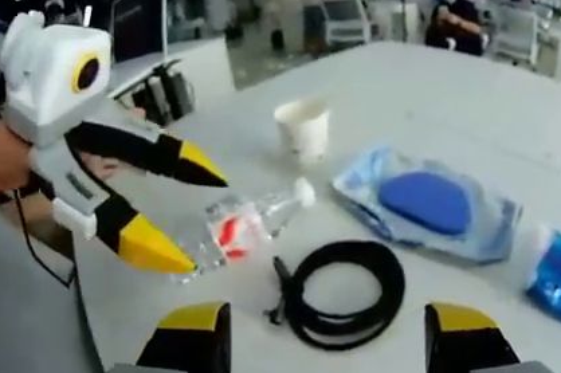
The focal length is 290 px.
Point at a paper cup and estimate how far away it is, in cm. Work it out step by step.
Position in the image: (305, 146)
Opposite edges: (281, 136), (328, 127)
Apparent span = sqrt((328 - 281)^2 + (136 - 127)^2) = 48 px
Real span ≈ 6.1 cm
Depth = focal length * real span / apparent span = 290 * 6.1 / 48 = 36.9 cm
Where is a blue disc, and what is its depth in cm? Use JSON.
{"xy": [423, 197], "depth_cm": 30.2}
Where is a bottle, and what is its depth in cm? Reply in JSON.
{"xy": [239, 227], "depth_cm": 25.4}
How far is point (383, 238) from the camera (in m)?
0.282
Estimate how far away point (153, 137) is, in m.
0.185
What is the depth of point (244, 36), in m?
4.205
